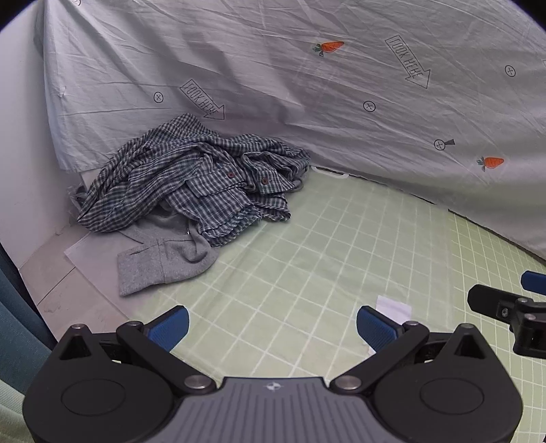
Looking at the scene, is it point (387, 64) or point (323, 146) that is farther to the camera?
point (323, 146)

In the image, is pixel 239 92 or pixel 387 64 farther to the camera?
pixel 239 92

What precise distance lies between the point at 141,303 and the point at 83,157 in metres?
0.307

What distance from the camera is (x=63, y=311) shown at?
0.939ft

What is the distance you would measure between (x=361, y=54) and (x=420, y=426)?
64.4 centimetres

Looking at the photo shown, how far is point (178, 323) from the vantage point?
0.388 ft

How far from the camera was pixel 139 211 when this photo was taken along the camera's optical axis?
0.416 meters

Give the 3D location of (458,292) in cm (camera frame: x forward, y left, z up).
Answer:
(35.4, -32.8, -8.6)

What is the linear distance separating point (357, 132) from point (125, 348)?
0.628m

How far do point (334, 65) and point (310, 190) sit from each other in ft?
1.037

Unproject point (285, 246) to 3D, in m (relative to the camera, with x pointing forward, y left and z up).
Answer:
(0.421, -0.021, -0.003)

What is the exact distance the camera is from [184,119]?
20.92 inches

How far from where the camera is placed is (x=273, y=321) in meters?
0.318

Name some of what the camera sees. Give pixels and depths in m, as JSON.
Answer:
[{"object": "crumpled plaid shirt", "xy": [191, 177], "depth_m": 0.431}, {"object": "grey garment", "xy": [160, 262], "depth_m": 0.363}, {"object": "green grid worktop", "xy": [307, 245], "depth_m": 0.423}]

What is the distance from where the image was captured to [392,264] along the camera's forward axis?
40.1 centimetres

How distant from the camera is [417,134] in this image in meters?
0.484

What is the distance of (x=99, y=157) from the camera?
15.42 inches

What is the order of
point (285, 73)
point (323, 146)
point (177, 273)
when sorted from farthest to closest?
point (323, 146) → point (285, 73) → point (177, 273)
